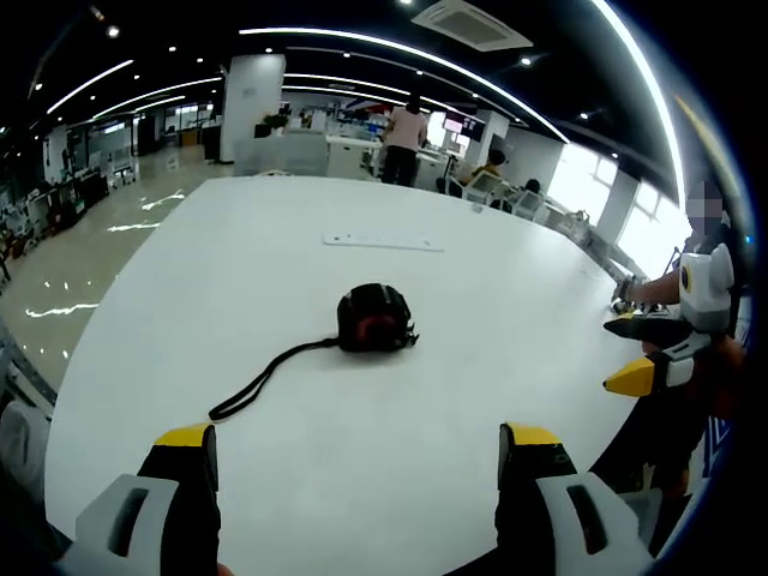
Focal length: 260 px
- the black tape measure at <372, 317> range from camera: 0.28m
